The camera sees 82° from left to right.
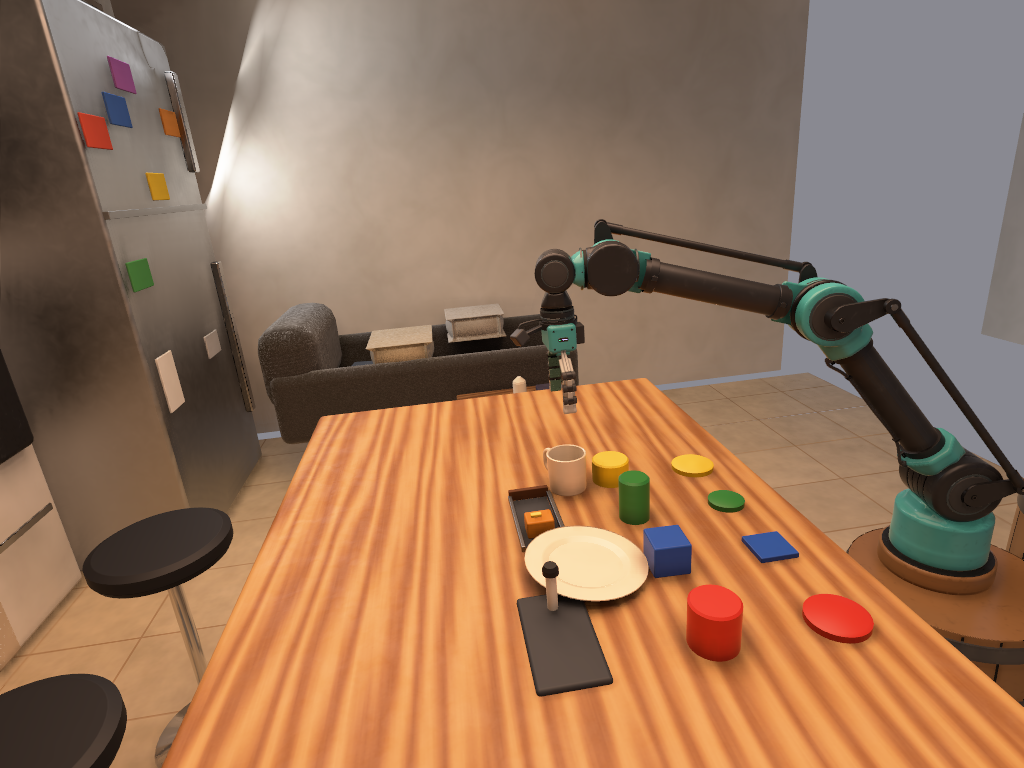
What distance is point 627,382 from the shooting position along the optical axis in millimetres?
1790

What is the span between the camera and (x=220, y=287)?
3305 millimetres

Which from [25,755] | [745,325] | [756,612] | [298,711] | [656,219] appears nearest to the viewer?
[298,711]

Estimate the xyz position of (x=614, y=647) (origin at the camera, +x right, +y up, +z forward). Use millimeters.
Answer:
(139, -358, 800)

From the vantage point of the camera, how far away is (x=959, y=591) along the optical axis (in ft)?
3.703

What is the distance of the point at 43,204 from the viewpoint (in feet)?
7.275

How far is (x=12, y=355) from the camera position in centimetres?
237.1

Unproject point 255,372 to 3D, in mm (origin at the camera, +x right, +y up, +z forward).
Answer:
(-1753, 79, 4020)

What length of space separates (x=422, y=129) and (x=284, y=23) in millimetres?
946

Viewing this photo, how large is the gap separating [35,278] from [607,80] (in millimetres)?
3239

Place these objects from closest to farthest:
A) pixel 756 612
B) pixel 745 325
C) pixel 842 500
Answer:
pixel 756 612
pixel 842 500
pixel 745 325

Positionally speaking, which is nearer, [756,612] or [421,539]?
[756,612]

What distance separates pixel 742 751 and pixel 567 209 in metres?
3.676

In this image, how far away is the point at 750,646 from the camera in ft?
2.570

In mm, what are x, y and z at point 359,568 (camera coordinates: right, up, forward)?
(-262, -317, 1010)

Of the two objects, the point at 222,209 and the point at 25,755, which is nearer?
the point at 25,755

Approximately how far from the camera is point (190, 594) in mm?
2500

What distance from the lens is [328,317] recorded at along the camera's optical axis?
3.596m

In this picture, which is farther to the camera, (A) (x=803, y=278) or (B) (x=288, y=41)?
(B) (x=288, y=41)

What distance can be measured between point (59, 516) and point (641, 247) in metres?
3.625

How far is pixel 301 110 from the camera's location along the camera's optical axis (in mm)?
3558

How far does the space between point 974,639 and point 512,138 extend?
3.501 metres

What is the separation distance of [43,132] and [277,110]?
5.259 ft
